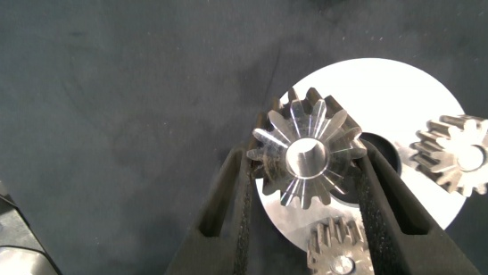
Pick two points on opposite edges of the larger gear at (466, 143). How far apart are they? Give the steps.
True span ≈ 3.9 cm
Edge pixels: (454, 191), (473, 117)
Span in pixels = √((473 − 454)² + (191 − 117)²) = 76 px
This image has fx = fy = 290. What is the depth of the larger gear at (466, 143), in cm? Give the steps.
Depth = focal length × true span / span in pixels = 290 × 3.9 / 76 = 14.9 cm
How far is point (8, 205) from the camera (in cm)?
29.6
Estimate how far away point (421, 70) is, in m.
0.17
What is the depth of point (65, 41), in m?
0.19
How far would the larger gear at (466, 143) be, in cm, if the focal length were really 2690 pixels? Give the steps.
Depth = focal length × true span / span in pixels = 2690 × 3.9 / 76 = 138.0 cm
